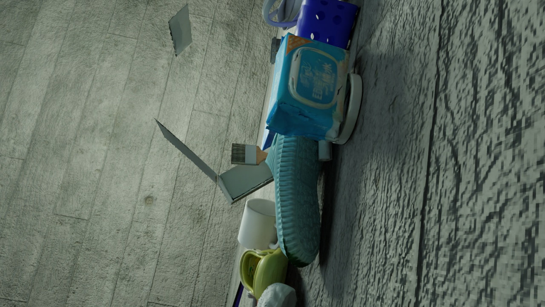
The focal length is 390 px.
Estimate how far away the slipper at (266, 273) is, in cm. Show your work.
Opposite edges: (256, 250), (256, 300)
Real size parallel to the image plane ≈ 8.6 cm
Apparent size = 300 − 250 = 50 px
Distance from the camera = focal length × real size / apparent size = 390 × 8.6 / 50 = 67.1 cm
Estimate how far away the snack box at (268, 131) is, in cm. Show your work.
Opposite edges: (271, 96), (263, 150)
Real size parallel to the image plane ≈ 17.8 cm
Apparent size = √((271 − 263)² + (150 − 96)²) = 55 px
Distance from the camera = focal length × real size / apparent size = 390 × 17.8 / 55 = 126.2 cm
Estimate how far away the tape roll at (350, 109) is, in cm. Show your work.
Opposite edges: (358, 74), (341, 144)
Real size parallel to the image plane ≈ 9.4 cm
Apparent size = √((358 − 341)² + (144 − 74)²) = 72 px
Distance from the camera = focal length × real size / apparent size = 390 × 9.4 / 72 = 50.9 cm
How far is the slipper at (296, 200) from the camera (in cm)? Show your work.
Opposite edges: (296, 136), (294, 265)
Real size parallel to the image plane ≈ 18.3 cm
Apparent size = √((296 − 294)² + (265 − 136)²) = 129 px
Distance from the camera = focal length × real size / apparent size = 390 × 18.3 / 129 = 55.3 cm
